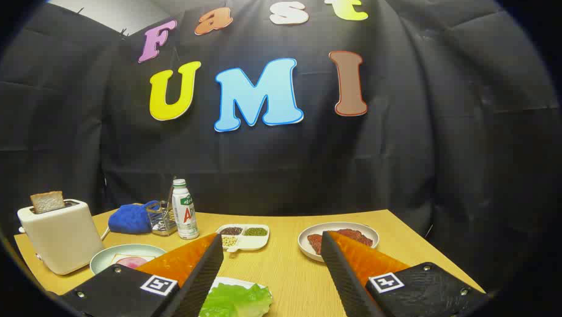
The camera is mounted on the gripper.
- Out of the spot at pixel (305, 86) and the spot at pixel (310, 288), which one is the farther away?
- The spot at pixel (305, 86).
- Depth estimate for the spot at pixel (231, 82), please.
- 29.7 inches.
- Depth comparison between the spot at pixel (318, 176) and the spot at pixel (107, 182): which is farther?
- The spot at pixel (107, 182).
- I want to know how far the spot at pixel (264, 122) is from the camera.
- 28.7 inches.
